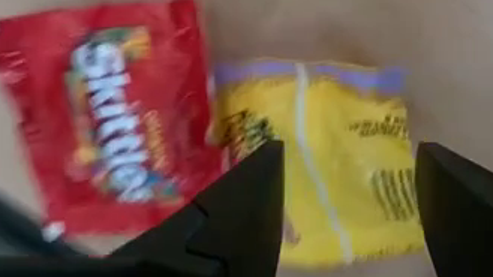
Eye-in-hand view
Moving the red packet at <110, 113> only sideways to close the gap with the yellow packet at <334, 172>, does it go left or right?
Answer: right
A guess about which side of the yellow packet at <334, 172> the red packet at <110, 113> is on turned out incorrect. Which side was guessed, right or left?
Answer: right
